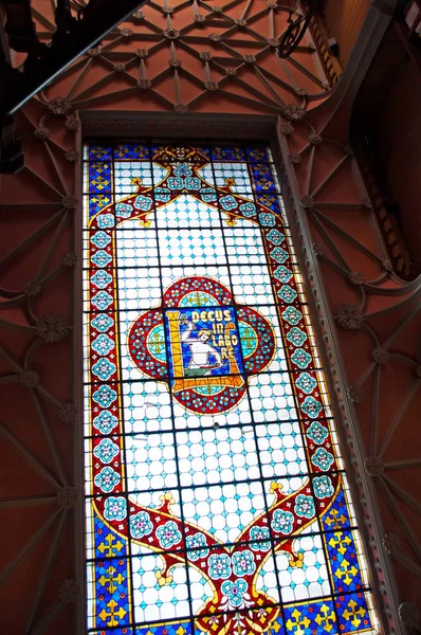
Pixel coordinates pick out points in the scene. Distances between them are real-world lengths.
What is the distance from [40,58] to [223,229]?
16.4 feet

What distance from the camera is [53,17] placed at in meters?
12.0

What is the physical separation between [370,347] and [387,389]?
720 millimetres

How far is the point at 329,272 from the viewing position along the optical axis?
33.0ft

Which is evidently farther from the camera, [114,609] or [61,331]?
[61,331]

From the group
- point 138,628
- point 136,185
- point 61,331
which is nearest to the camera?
point 138,628

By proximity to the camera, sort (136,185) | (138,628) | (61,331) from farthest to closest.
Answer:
1. (136,185)
2. (61,331)
3. (138,628)

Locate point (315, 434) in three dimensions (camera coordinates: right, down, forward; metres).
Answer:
(1.59, 1.76, 8.95)

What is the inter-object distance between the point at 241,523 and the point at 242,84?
8.44 meters

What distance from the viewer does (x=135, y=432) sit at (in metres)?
8.59

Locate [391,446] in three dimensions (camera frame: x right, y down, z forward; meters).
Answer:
(2.68, 1.90, 8.76)

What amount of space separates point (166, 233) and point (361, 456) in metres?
4.99

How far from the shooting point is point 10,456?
796 centimetres

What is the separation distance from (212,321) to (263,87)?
5.38 meters

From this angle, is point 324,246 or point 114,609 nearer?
point 114,609

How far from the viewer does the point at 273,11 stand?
13.4 metres

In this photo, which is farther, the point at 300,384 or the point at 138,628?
the point at 300,384

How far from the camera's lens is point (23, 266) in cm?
935

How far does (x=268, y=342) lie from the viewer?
966cm

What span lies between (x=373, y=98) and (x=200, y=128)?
136 inches

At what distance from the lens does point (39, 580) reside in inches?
288

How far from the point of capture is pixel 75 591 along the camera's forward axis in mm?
7254

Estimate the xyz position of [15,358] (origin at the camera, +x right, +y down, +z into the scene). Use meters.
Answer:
(-2.80, 0.58, 8.52)
